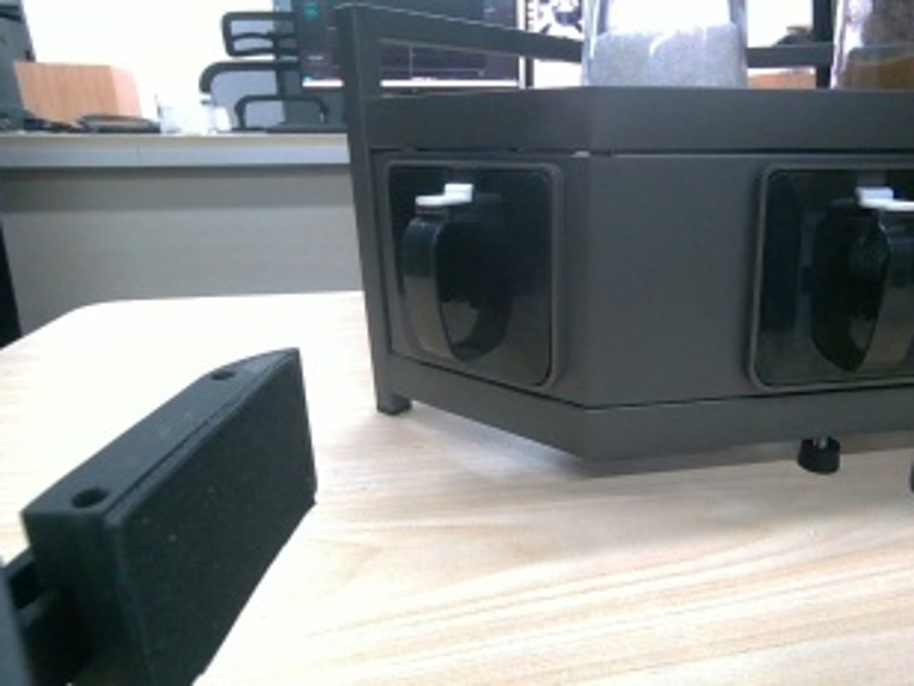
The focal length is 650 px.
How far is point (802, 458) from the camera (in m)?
0.211
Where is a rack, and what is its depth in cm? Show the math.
Position in the image: (663, 271)
Edges: (685, 447), (727, 90)
Apparent size = sqrt((727 - 685)**2 + (447 - 90)**2) = 359 px
True size ~ 10.3 cm
Distance = focal length * true size / apparent size = 650 * 10.3 / 359 = 18.6 cm
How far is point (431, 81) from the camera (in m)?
1.830
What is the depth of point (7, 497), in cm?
19.1
